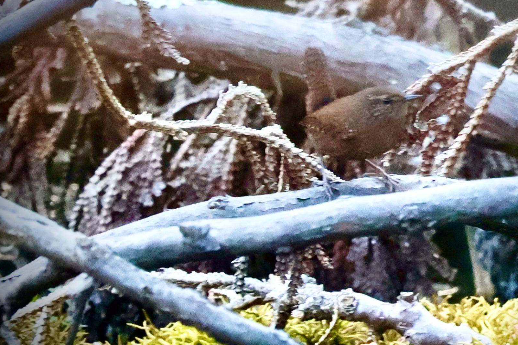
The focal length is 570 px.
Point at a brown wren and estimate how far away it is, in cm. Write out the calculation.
Position in the image: (359, 123)
Opposite edges: (308, 139), (418, 96)
Size in pixels = √((418 - 308)² + (139 - 96)²) = 118 px
True size ≈ 7.6 cm
Depth = focal length · true size / size in pixels = 570 · 7.6 / 118 = 36.7 cm
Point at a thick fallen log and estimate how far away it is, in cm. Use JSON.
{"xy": [364, 65], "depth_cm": 37.8}
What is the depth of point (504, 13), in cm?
36.3
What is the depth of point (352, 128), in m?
0.36
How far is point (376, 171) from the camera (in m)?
0.38
